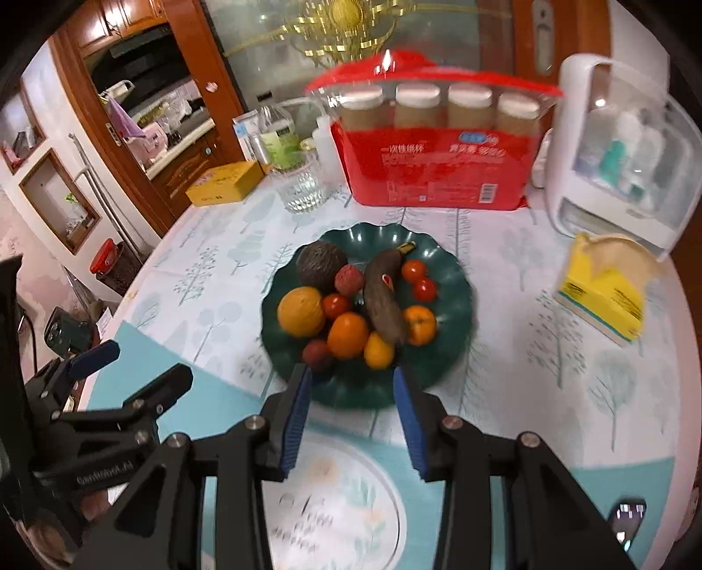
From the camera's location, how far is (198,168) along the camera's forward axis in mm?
1217

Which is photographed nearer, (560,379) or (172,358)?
(560,379)

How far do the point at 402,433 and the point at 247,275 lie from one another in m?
0.305

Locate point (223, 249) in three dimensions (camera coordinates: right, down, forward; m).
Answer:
(-0.230, -0.094, 0.434)

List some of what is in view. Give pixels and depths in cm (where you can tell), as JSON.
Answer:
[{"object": "yellow tissue pack", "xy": [606, 290]}, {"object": "dark green scalloped plate", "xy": [452, 290], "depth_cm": 28.5}, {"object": "phone", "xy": [628, 522]}, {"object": "white floral plate", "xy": [334, 513], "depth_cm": 19.8}, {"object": "white appliance", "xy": [614, 149]}, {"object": "browned banana", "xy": [385, 303], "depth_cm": 25.0}]

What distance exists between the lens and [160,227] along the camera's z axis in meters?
1.053

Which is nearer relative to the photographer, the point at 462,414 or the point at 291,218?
the point at 462,414

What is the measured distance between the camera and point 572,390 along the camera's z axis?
20.7cm

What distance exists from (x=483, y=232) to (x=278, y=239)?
315 mm

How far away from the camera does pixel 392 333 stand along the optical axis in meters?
0.231

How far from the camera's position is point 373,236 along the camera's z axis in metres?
0.349

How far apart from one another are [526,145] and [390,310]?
0.281 meters

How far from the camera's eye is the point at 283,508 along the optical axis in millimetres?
206

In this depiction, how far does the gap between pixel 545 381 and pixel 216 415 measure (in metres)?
0.377

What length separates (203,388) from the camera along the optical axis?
29.5cm

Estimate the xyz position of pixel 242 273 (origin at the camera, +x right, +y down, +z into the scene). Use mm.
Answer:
(-169, -43, 388)

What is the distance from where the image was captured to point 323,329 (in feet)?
0.960

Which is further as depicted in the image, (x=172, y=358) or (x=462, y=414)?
(x=172, y=358)
